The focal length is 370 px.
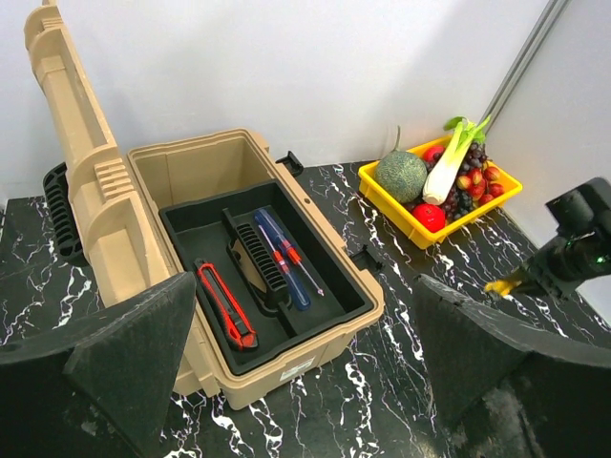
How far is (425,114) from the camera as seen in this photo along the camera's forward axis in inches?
37.73

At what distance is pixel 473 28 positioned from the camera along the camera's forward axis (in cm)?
80.7

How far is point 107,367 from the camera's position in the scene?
0.084 m

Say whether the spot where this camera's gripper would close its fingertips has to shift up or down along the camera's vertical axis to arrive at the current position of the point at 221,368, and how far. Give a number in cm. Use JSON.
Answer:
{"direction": "down", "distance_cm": 13.3}

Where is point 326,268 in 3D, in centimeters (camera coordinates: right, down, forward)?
(3.0, 5.4, 55.8)

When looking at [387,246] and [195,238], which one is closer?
[195,238]

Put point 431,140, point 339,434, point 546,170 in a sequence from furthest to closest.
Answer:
1. point 431,140
2. point 546,170
3. point 339,434

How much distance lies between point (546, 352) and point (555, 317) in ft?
2.767

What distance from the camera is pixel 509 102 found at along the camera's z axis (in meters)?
0.976

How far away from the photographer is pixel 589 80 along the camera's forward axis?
79.4cm

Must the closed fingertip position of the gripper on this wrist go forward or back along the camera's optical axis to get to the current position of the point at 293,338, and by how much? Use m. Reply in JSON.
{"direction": "forward", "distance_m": 0.304}

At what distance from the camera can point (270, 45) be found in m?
0.682

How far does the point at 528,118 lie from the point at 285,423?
0.911 metres

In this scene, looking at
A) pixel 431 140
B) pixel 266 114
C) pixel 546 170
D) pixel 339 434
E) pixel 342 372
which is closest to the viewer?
pixel 339 434

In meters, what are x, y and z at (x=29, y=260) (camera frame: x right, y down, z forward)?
(-0.493, 0.049, 0.653)

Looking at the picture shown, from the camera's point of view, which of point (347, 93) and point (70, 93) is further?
point (347, 93)

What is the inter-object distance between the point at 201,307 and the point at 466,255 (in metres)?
0.615

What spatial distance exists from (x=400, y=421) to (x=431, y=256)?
1.197 ft

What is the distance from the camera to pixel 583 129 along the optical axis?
0.820 metres

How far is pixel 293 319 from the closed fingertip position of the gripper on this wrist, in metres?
0.363

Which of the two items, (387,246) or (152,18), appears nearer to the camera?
(152,18)

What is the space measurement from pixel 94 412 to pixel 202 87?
2.326 feet

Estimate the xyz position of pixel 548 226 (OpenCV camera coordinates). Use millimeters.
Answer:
(607, -15, 926)

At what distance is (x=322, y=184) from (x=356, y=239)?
18.3cm

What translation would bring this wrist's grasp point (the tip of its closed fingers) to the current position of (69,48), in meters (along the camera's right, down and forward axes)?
(-0.217, -0.189, 0.190)

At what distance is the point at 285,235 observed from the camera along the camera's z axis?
2.033 ft

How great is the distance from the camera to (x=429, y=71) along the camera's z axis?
856 millimetres
